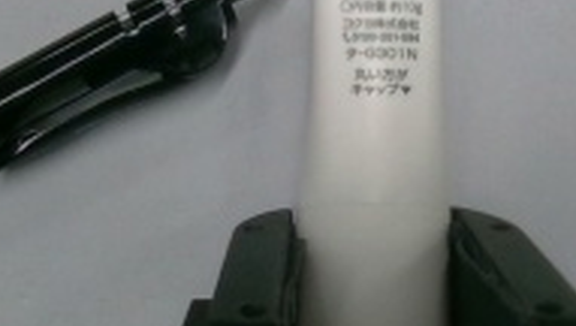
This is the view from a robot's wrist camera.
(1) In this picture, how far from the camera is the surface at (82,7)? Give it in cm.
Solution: 12.1cm.
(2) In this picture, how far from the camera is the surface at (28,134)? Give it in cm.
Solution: 11.1cm.
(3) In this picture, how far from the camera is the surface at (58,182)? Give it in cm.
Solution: 11.7cm.
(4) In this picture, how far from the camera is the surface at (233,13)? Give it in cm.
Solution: 11.2cm.
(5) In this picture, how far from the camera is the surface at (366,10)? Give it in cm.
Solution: 8.4cm.
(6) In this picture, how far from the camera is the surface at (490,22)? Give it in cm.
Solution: 12.0cm.
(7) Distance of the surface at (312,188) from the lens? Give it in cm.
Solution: 8.4cm.
